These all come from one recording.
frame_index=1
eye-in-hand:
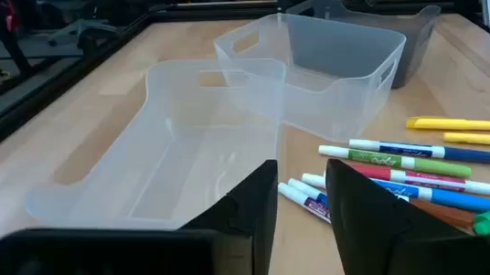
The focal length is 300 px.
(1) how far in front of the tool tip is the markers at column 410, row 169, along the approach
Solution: 15.1 centimeters
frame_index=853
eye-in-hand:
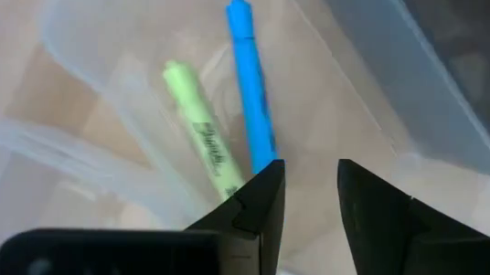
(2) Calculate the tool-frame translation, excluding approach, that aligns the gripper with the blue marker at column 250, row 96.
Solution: Left 2.7 centimeters / up 0.5 centimeters
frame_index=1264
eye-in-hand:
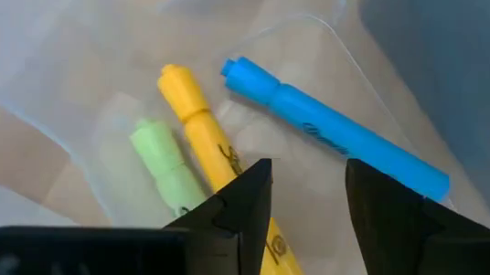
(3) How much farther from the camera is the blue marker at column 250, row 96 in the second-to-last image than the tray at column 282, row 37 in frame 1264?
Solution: 2.6 centimeters
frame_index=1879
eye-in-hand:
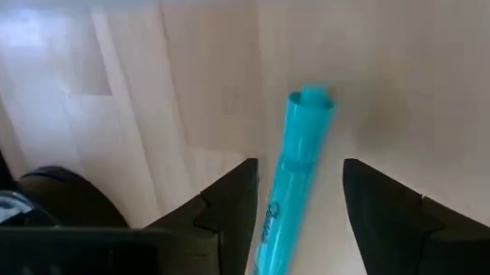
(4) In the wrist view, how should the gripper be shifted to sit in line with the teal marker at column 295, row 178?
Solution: Left 0.2 centimeters / down 0.7 centimeters
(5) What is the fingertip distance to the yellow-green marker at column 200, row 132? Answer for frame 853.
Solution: 9.4 centimeters
